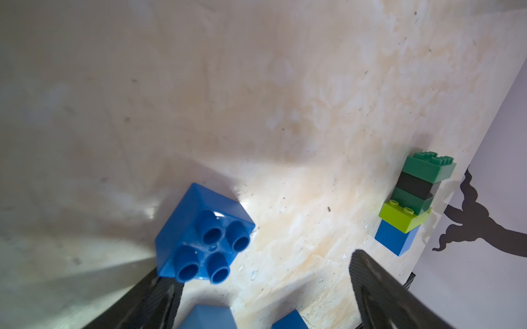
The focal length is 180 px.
From the wrist camera, does the square blue studded plastic brick at pixel column 205, row 236 show up left or right of the gripper?
1. left
2. right
1.
What depth does the camera see the square blue studded plastic brick at pixel column 205, row 236 at?
1. 124 millimetres
2. 74 millimetres
3. 208 millimetres
4. 44 millimetres
2.
